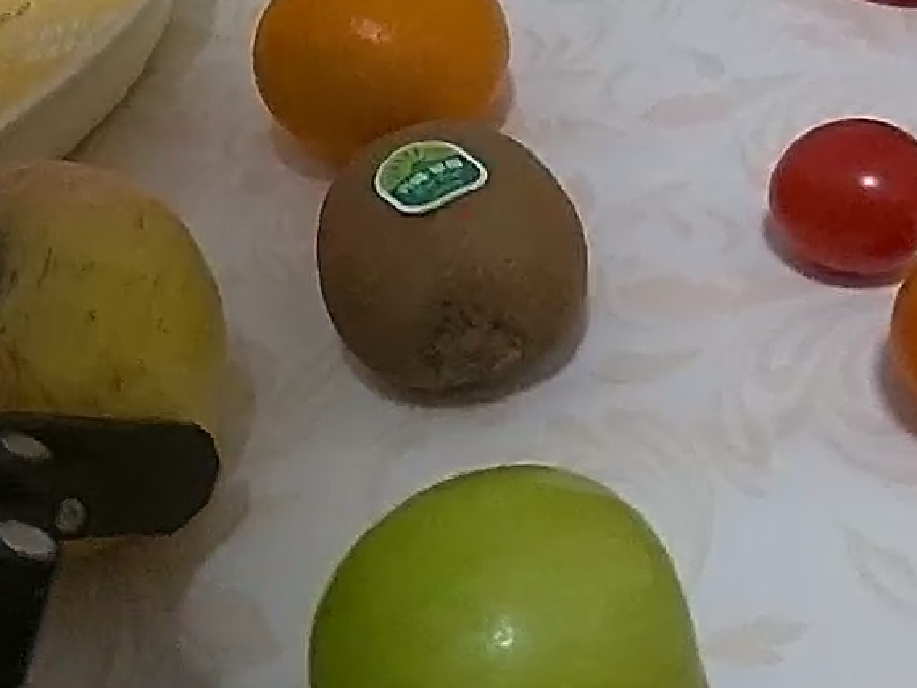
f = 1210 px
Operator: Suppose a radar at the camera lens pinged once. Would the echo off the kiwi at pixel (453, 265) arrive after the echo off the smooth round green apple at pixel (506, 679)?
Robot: Yes
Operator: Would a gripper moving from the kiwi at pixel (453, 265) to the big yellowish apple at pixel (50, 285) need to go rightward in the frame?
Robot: No
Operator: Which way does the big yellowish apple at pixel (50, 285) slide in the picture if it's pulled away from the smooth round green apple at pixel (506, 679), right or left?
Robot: Left
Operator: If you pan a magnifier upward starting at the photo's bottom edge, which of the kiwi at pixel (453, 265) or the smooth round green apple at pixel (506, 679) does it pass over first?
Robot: The smooth round green apple
